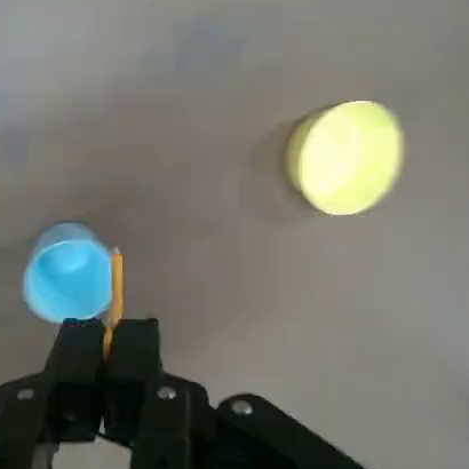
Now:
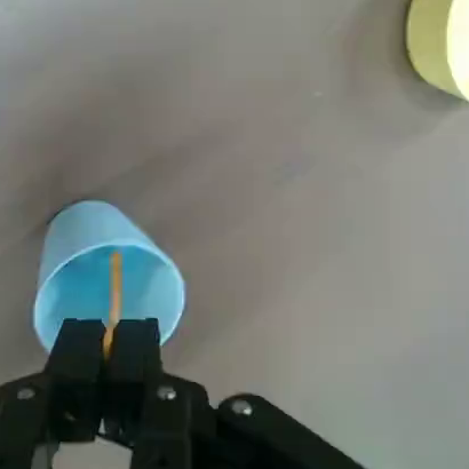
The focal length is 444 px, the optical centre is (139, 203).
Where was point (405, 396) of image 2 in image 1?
hidden
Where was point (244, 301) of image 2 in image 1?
[160, 317]
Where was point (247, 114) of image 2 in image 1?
[178, 191]
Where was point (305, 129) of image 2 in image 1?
[215, 208]
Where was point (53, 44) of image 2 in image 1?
[66, 128]
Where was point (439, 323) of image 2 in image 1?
[303, 367]
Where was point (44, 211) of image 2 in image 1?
[38, 227]
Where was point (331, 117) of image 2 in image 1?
[233, 203]
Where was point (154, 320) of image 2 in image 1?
on the gripper
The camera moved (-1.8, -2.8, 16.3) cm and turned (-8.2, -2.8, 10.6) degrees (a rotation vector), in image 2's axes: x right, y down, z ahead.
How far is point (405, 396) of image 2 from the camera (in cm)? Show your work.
Match in image 1: hidden, so can't triangulate
Depth ≈ 44.5 cm
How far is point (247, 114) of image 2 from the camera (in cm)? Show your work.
Match in image 1: (178, 191)
Lens distortion: small
Corrected for the turn = (178, 191) rotated by (8.2, 2.8, -10.6) degrees = (192, 118)
Parallax in x = 192 - 247 = -55 px
Pixels from centre = 192 - 139 = 53 px
Depth = (focal length × move right - pixels from centre × move ahead) / parallax = (444 × (-1.8) - 53 × 16.3) / (-55) = (-799.2 - 863.9) / (-55) = -1663.1 / (-55) = 30.2 cm
